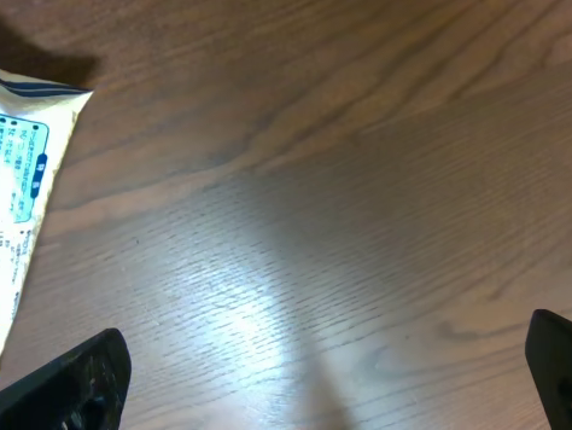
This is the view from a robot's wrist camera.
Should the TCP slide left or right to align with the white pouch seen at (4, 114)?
left

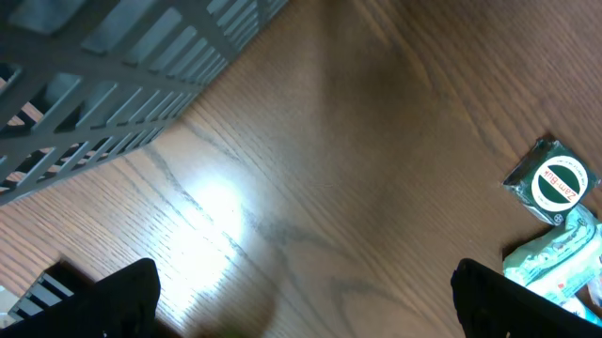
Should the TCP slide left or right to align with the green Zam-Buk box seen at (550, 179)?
right

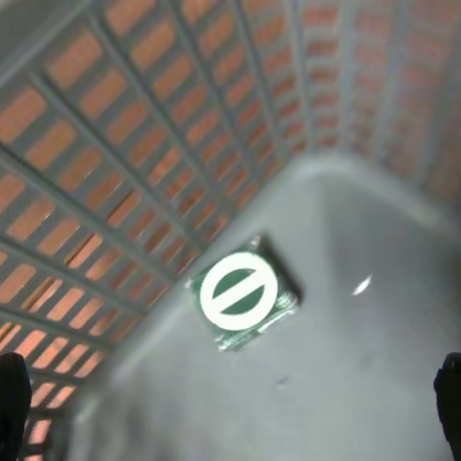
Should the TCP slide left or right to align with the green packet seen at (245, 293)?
right

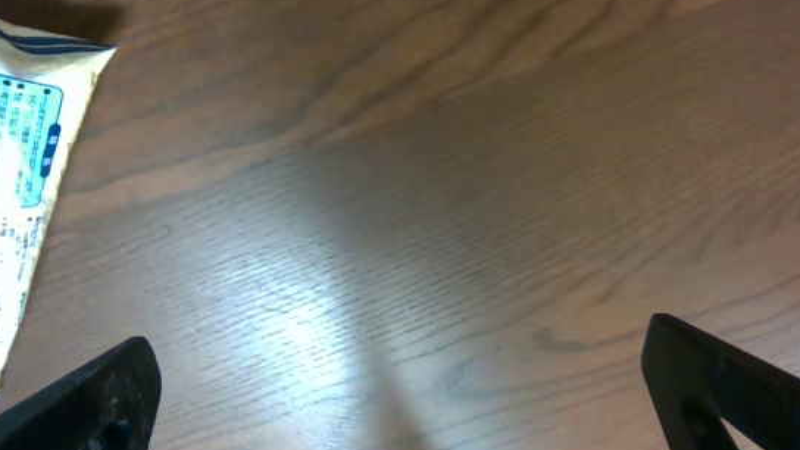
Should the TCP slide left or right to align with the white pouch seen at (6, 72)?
left

